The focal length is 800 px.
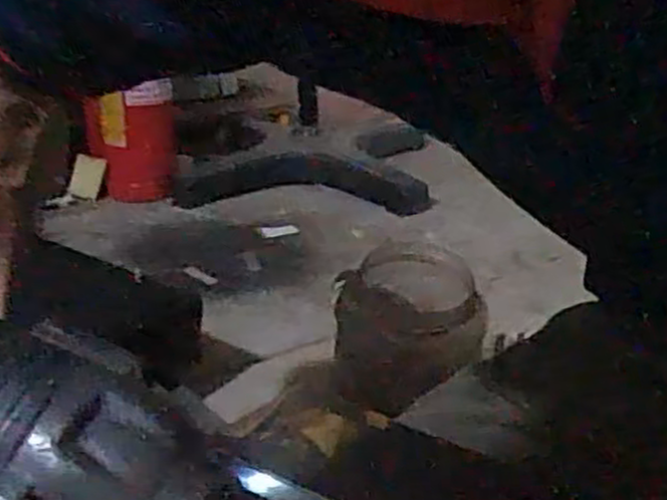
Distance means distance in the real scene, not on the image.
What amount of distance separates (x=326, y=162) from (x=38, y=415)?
52.87 inches

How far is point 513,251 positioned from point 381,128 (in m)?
0.424

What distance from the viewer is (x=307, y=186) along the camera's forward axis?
1469 mm

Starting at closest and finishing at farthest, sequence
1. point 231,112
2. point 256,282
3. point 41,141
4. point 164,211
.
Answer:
point 41,141
point 256,282
point 164,211
point 231,112

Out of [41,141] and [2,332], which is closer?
[2,332]

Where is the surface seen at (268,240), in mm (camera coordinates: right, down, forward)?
(-105, -16, 1295)

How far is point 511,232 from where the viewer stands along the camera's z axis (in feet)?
4.304

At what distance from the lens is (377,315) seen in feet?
2.437

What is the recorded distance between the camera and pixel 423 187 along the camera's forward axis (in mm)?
1433

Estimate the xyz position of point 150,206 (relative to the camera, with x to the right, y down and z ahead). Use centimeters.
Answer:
(-31.7, -7.6, 138.2)

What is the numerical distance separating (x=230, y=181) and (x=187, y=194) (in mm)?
89

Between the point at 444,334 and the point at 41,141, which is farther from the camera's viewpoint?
the point at 444,334

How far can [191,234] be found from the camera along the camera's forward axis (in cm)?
131.9

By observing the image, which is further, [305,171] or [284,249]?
[305,171]

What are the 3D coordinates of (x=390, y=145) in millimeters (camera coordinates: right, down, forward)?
(110, -203, 1541)

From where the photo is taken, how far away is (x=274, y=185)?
1.468 m

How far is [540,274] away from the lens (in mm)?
1239

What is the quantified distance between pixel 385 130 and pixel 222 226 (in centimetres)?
41.9

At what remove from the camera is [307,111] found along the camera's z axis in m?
1.586

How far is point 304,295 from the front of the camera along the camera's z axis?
1.133 meters

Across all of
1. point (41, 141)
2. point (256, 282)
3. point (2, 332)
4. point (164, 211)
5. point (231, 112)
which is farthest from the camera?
point (231, 112)

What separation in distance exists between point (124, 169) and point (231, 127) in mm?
346

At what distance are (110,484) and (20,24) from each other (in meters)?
0.286
